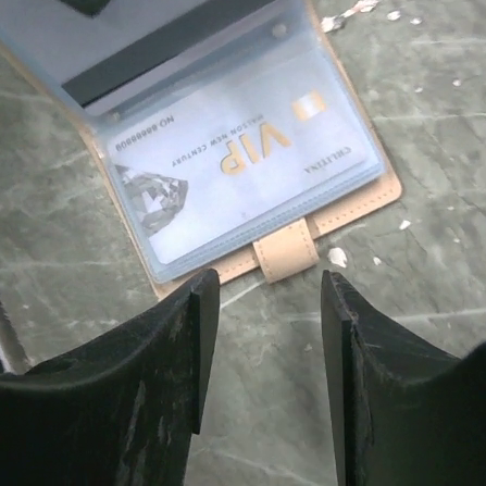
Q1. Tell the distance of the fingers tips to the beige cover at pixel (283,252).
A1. 3.3 centimeters away.

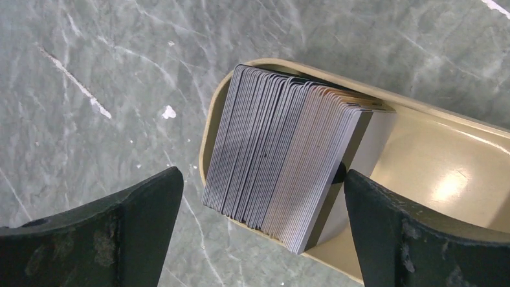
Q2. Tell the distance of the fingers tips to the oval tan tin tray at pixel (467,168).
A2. 12.1 centimeters away.

